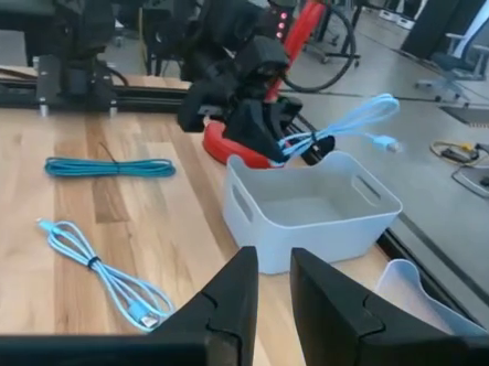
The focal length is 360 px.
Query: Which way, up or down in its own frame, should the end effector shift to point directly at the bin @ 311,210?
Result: down
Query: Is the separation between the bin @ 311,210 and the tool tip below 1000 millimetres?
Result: yes
